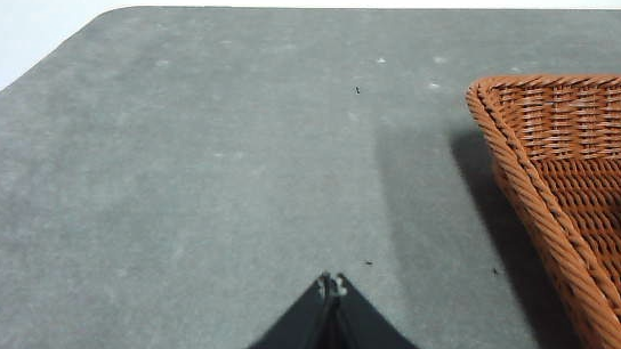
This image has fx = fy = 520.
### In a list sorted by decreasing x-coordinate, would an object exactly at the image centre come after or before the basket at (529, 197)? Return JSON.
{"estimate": "after"}

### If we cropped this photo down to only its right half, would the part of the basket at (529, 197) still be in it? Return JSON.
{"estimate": "yes"}

